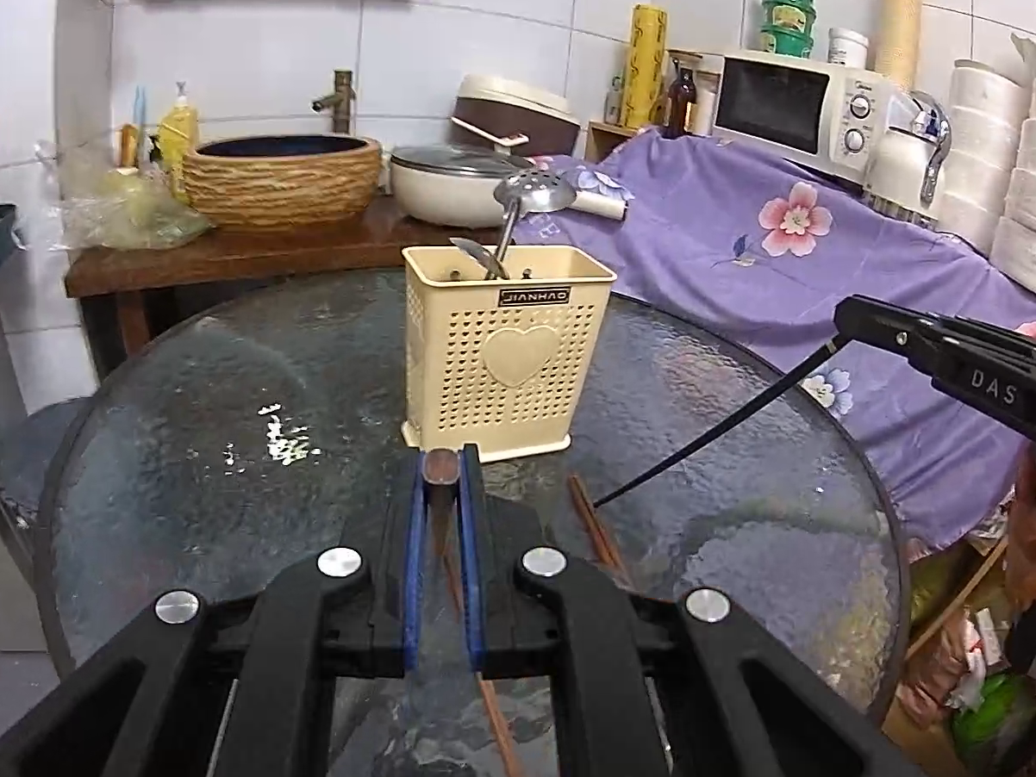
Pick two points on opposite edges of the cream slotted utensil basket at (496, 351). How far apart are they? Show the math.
Real size: about 16.7 cm
Opposite edges: (508, 457), (509, 250)
Size in the image = sqrt((509 - 508)^2 + (457 - 250)^2) = 207 px
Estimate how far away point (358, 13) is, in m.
1.101
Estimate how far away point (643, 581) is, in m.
0.308
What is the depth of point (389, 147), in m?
1.282
